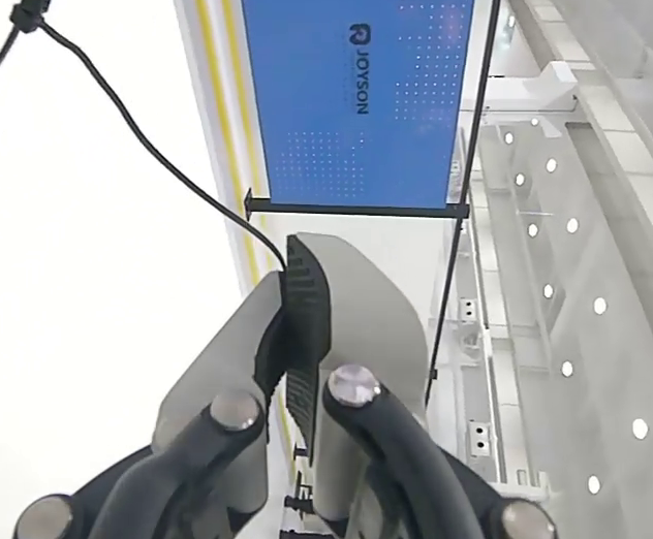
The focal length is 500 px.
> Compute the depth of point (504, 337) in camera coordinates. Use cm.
Roughly 599.7 cm.
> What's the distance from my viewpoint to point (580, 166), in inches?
Its depth is about 215.9 in.
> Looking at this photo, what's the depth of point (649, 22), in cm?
That's 463.9 cm.
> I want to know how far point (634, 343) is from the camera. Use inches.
Its depth is about 195.0 in.
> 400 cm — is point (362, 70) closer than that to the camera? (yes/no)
Yes.
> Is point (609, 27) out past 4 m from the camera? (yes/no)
Yes.
